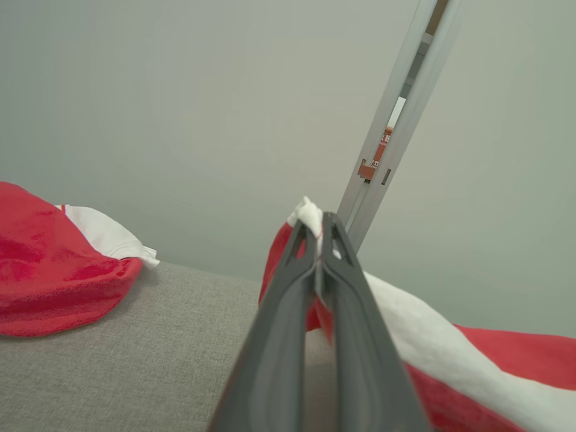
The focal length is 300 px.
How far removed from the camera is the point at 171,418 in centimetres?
19.0

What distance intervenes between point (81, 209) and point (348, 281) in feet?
1.230

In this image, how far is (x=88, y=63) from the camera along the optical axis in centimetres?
50.3

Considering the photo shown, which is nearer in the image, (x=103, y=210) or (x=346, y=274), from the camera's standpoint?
(x=346, y=274)

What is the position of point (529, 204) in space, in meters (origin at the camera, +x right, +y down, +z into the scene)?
(0.532, -0.024, 0.601)

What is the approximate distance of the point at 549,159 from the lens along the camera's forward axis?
1.843 ft

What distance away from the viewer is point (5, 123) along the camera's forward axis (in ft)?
1.772

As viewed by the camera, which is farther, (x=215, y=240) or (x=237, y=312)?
(x=215, y=240)

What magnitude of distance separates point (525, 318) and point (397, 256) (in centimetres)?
42.9

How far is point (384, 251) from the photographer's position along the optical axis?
65.0 centimetres

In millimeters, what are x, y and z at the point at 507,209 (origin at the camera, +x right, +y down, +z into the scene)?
(482, -15, 604)

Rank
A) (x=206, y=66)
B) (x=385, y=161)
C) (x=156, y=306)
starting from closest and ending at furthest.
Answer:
1. (x=156, y=306)
2. (x=206, y=66)
3. (x=385, y=161)

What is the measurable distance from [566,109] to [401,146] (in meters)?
0.341

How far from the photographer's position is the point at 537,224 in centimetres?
62.0

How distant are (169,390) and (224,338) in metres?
0.061

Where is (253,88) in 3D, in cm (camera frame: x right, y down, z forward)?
(-6.2, -22.9, 52.2)

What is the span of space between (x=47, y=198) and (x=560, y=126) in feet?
3.411

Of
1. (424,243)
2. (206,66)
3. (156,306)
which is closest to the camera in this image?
(156,306)

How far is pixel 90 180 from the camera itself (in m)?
0.585

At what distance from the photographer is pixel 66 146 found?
55.9cm

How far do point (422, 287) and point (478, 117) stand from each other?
0.395 metres

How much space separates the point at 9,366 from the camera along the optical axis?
0.191 m

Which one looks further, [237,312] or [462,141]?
[462,141]
